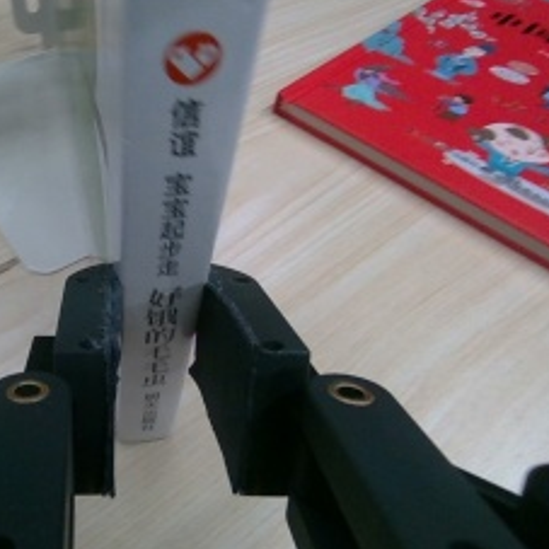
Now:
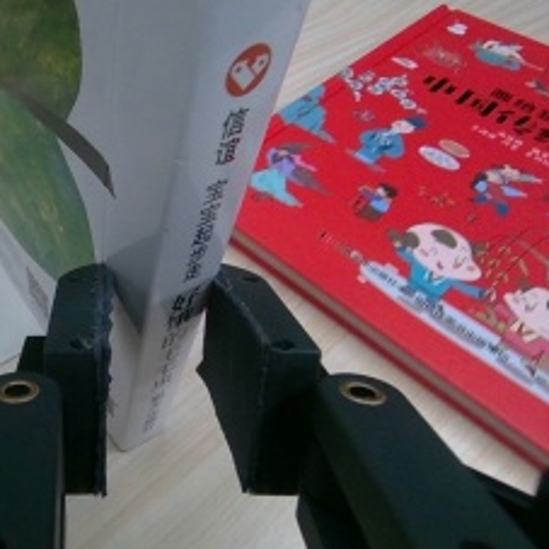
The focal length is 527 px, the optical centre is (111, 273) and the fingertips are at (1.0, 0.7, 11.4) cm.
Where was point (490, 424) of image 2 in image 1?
out of view
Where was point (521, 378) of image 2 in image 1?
out of view
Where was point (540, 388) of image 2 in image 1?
out of view
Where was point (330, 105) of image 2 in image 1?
[407, 36]
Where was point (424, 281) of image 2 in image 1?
[501, 163]
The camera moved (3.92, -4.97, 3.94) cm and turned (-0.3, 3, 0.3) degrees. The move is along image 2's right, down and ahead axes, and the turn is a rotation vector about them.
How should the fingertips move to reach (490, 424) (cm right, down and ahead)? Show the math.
Match in image 1: out of view, so can't triangulate
Depth by eye: about 15.6 cm
Right of the camera: about 11.4 cm
Down from the camera: about 4.5 cm
Offset = (right, down, depth) - fingertips = (11.4, 4.5, 15.6) - (1.0, 0.7, 11.4) = (10.4, 3.8, 4.2) cm
Is that point where the fingertips would close? no
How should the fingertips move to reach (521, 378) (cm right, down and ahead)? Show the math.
Match in image 1: out of view, so can't triangulate
Depth by eye: about 16.0 cm
Right of the camera: about 12.6 cm
Down from the camera: about 3.2 cm
Offset = (right, down, depth) - fingertips = (12.6, 3.2, 16.0) - (1.0, 0.7, 11.4) = (11.6, 2.5, 4.6) cm
Is that point where the fingertips would close? no
